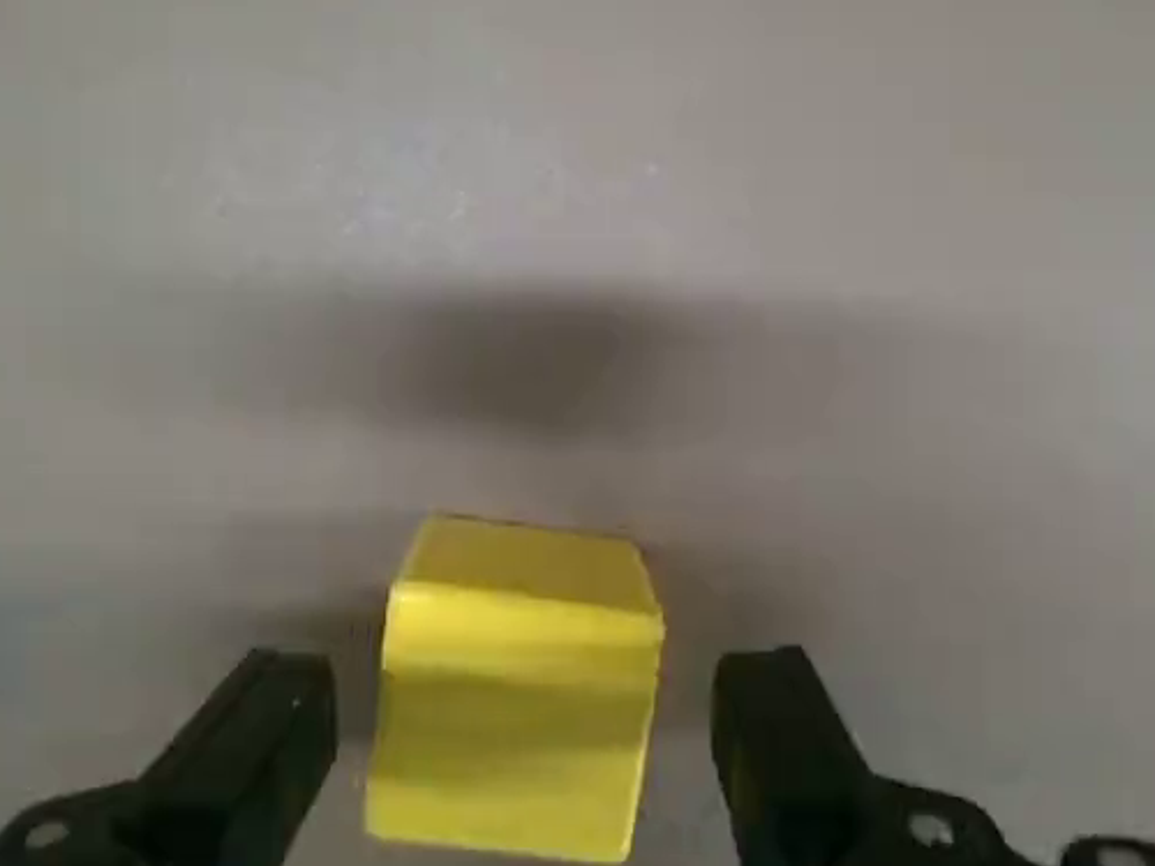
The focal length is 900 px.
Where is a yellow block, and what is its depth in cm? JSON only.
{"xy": [520, 638], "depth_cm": 15.7}
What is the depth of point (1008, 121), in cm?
20.0
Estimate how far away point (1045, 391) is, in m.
0.207
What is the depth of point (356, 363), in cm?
19.7
